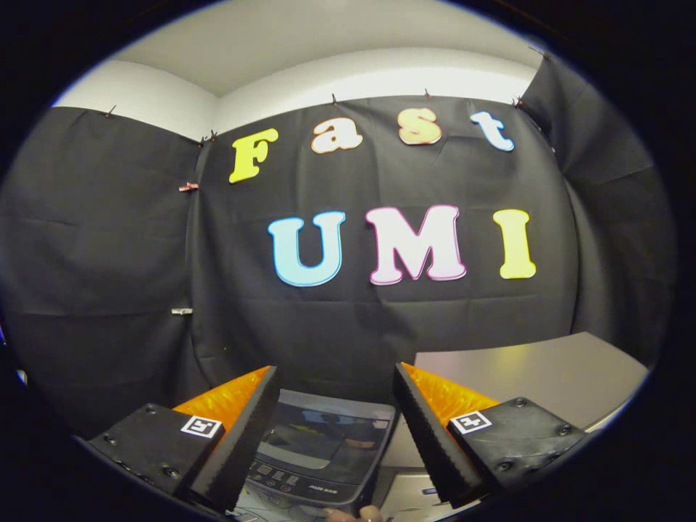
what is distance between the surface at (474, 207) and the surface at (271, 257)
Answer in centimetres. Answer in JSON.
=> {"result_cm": 84.1}
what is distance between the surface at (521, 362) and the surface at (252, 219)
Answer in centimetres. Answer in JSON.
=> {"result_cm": 110.2}
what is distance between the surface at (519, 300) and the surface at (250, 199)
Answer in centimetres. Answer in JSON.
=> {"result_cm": 124.0}
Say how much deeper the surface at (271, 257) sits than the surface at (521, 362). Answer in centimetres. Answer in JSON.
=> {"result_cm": 64.1}
